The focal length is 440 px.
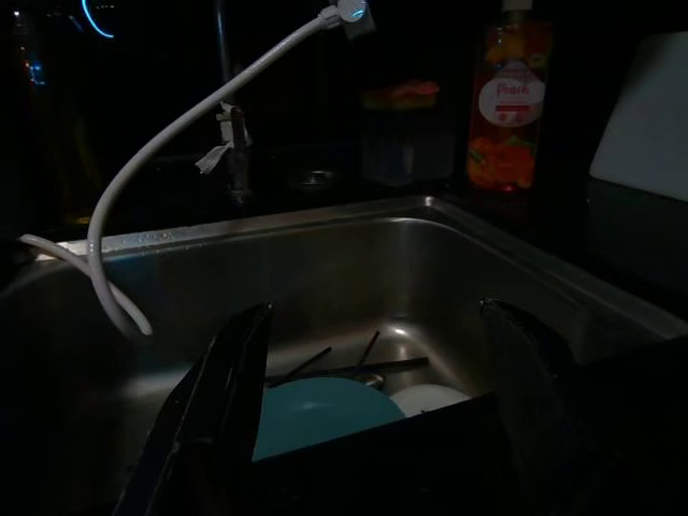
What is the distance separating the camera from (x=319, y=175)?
0.638m

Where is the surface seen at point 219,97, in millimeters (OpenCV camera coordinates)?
(-124, -151, 443)

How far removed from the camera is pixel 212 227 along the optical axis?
560 mm

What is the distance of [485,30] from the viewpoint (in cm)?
52.5

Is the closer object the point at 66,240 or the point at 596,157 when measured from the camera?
the point at 66,240

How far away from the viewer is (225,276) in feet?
1.850

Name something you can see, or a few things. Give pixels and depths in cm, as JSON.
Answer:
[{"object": "teal plate", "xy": [313, 413], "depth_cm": 48.6}, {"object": "white dish", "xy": [430, 401], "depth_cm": 48.1}]

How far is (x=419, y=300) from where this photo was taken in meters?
0.616

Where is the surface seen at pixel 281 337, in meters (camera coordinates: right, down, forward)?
(-0.087, 0.130, 0.622)

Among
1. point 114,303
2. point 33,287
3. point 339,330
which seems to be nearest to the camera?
point 114,303

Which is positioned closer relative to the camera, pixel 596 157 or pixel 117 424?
pixel 117 424

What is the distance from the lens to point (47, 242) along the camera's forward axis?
48.7 centimetres

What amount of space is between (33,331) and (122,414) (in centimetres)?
15.2

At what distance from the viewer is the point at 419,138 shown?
613 millimetres

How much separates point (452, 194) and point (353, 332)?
24.8cm

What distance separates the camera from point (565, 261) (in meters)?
0.421

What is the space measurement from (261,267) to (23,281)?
0.850 feet

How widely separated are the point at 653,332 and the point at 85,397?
583 millimetres
